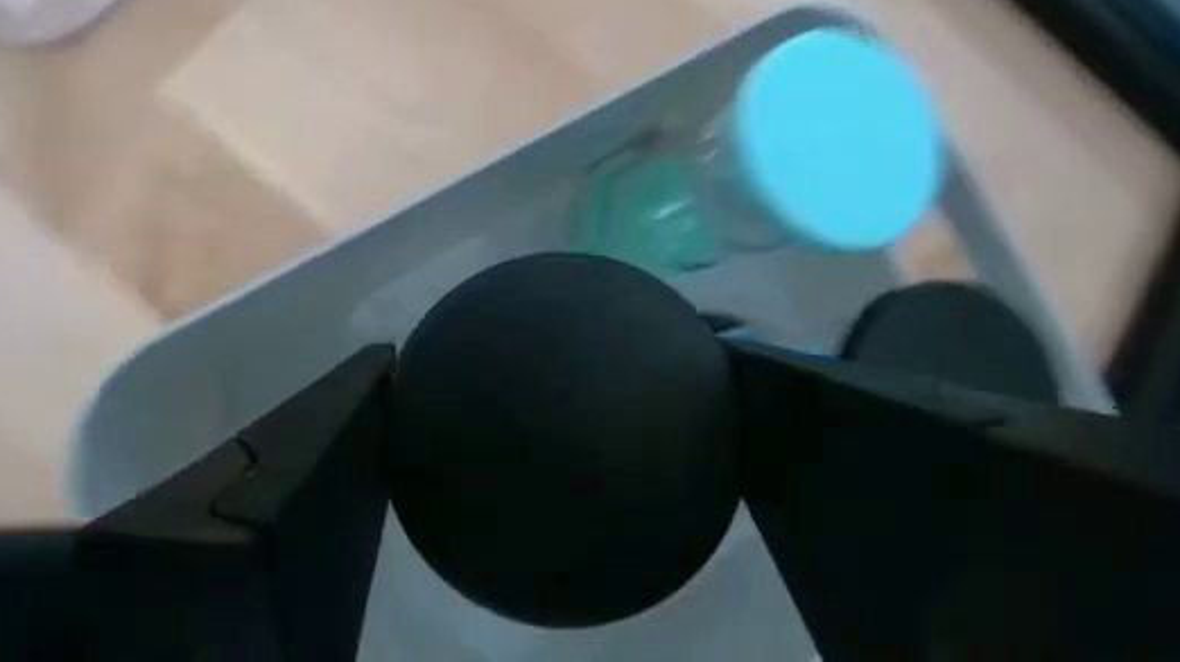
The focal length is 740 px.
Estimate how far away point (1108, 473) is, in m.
0.047
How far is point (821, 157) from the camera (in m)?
0.138
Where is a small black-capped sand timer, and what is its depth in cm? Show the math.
Location: (561, 430)
Edge pixels: (389, 440), (738, 440)
Apparent size = 738 - 389 = 349 px
Physical size ≈ 4.4 cm
Distance = focal length · physical size / apparent size = 740 · 4.4 / 349 = 9.3 cm
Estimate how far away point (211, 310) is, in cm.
12.7
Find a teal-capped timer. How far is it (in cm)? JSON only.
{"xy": [837, 134], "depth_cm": 14.0}
